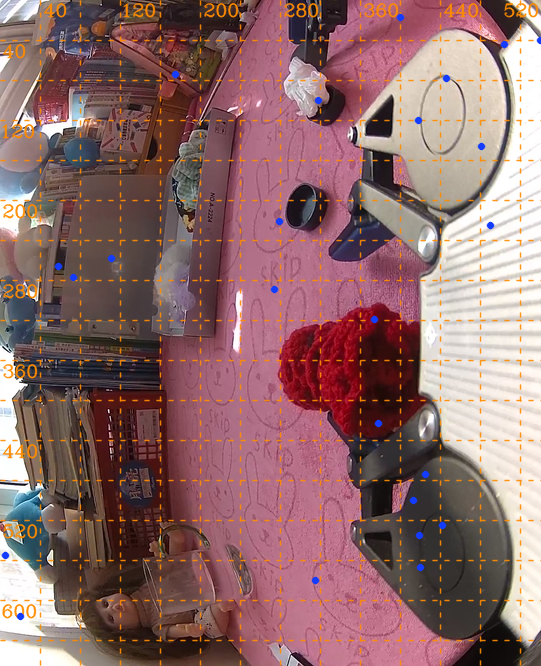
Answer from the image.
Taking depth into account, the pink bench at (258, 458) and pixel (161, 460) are 37.7 centimeters apart.
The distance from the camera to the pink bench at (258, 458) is 25.1 centimeters.
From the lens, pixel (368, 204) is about 8.8 centimeters away.
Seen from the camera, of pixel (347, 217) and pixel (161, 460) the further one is pixel (161, 460).
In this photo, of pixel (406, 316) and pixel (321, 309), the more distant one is pixel (321, 309).
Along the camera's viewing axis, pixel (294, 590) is 19.3 centimeters out.
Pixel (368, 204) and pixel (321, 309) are 11.0 centimeters apart.
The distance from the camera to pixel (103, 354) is 51.8 centimeters.
